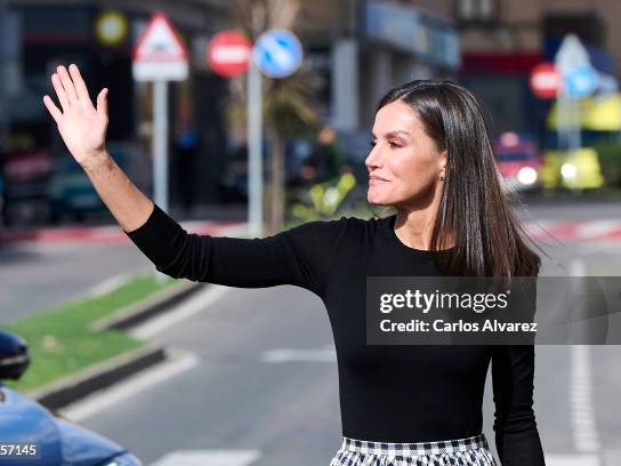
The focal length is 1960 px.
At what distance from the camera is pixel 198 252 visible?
4.11 metres

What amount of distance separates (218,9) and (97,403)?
40573mm

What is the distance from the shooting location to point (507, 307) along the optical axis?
4201mm

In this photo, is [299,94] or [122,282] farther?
[299,94]

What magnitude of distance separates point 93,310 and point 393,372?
16233 millimetres

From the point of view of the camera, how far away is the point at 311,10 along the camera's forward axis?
62.4 m

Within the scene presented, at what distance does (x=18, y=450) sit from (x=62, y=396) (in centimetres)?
817

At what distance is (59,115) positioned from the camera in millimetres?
3973

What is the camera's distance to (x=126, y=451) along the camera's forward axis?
635cm

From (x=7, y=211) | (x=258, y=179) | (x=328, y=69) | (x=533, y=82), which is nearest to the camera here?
(x=258, y=179)

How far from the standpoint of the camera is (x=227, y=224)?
37838 mm

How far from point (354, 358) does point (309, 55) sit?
59720 millimetres

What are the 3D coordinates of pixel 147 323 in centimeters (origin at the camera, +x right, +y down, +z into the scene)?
(-168, 94, 2028)

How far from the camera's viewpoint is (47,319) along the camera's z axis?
751 inches

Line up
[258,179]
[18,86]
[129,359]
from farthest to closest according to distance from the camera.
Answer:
1. [18,86]
2. [258,179]
3. [129,359]

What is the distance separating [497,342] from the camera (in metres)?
4.17

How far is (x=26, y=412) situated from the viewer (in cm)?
627

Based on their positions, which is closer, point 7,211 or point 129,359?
point 129,359

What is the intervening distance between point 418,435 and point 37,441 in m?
2.10

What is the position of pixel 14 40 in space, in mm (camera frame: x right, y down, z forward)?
(-6976, -4530, 46226)

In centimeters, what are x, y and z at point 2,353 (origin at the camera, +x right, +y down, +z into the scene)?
(-107, 42, 685)

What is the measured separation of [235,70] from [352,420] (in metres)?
26.7

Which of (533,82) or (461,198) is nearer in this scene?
(461,198)
